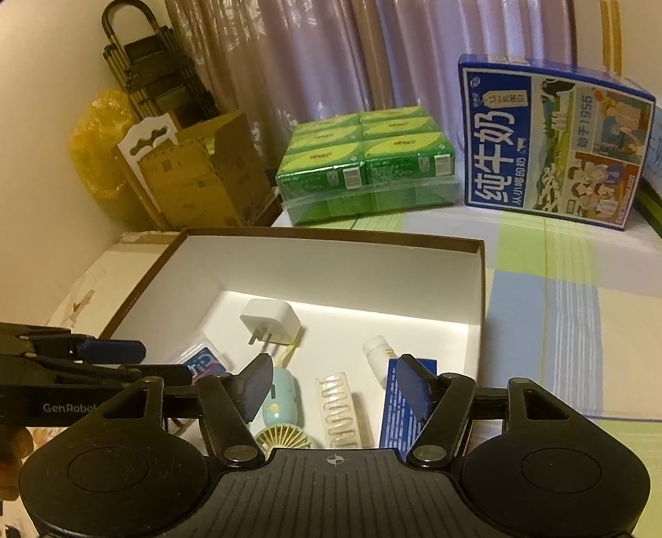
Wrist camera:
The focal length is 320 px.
### From where this photo was taken, how far away is the small white bottle located at <377, 358>?
Options: 14.1 cm | 136.7 cm | 64.2 cm | 30.1 cm
30.1 cm

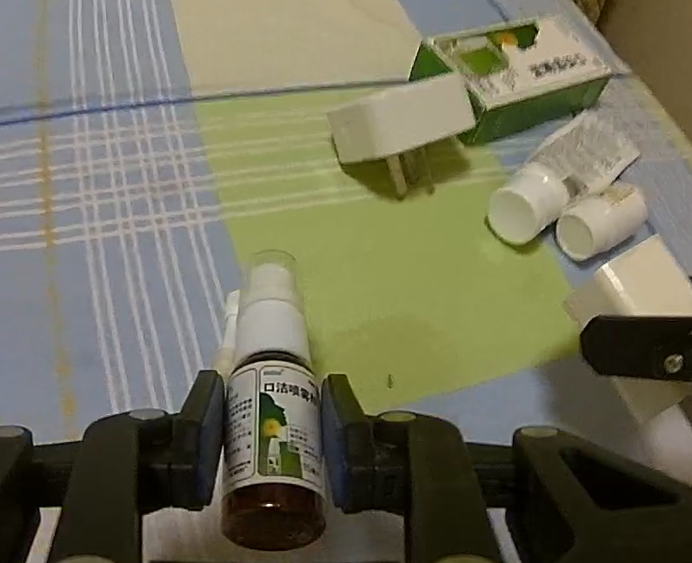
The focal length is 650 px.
### From where this photo was taken, how far away is the small brown spray bottle located at <273, 433>?
Options: 24.4 cm | 13.3 cm
13.3 cm

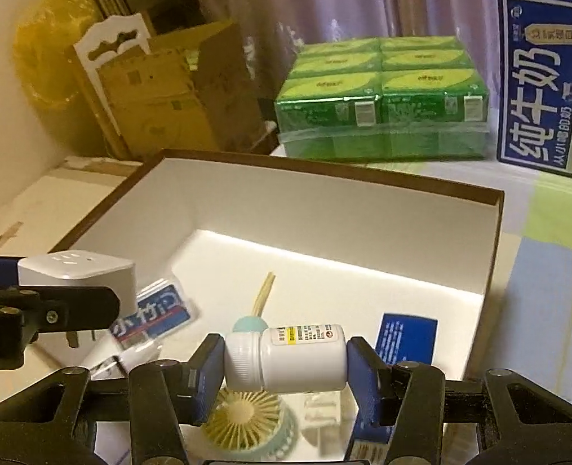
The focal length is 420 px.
### From where this photo was taken, how far away is the mini fan located at <243, 419>?
Options: 27.5 cm | 55.9 cm | 113.8 cm | 13.5 cm
27.5 cm

